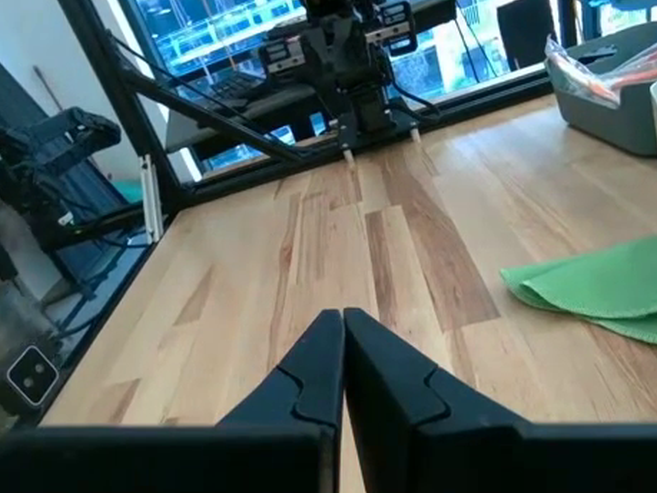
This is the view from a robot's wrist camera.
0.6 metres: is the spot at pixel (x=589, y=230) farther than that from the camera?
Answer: nope
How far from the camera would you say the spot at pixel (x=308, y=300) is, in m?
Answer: ~0.439 metres
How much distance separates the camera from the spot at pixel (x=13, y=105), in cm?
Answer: ~265.6 centimetres
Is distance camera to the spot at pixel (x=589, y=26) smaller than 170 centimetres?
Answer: nope
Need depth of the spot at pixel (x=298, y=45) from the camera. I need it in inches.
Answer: ~22.3 inches
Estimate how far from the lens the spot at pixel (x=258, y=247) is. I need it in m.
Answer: ~0.572 metres
